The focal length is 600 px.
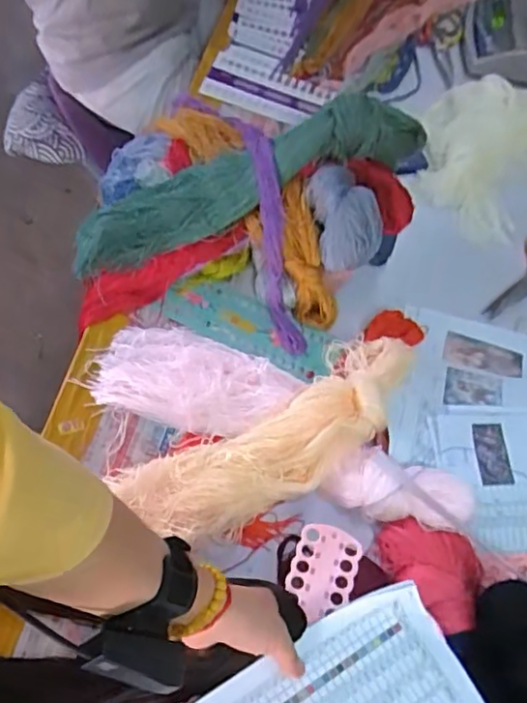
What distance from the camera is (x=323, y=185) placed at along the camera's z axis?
699 millimetres

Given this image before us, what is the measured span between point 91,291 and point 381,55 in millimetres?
583

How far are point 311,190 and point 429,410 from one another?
0.897 feet

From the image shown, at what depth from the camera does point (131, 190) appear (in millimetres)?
798

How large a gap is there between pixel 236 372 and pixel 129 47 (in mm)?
626

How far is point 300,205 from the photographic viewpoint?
0.704 meters

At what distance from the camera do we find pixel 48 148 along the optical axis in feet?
3.742

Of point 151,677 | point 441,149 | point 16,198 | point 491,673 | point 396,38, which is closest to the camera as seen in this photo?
point 151,677

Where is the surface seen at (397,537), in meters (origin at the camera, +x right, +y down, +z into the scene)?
(0.135, 0.190, 0.609)

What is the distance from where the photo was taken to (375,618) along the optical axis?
19.70 inches

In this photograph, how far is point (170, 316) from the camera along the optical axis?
2.416 feet

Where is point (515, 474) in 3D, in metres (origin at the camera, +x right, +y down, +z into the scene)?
(0.263, 0.132, 0.655)

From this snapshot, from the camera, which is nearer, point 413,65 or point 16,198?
point 413,65

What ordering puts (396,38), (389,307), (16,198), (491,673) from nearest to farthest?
(491,673) → (389,307) → (396,38) → (16,198)

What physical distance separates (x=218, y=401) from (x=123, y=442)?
11.5 centimetres

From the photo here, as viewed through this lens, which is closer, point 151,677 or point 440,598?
point 151,677

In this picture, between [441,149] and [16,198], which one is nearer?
[441,149]

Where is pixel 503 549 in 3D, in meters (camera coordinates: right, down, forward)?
(0.243, 0.205, 0.625)

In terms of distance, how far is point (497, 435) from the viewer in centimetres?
66.9

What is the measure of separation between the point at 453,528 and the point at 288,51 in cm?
74.4

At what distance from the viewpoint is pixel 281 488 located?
2.046 ft

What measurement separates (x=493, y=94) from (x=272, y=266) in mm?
441

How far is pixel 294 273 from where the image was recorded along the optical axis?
724mm
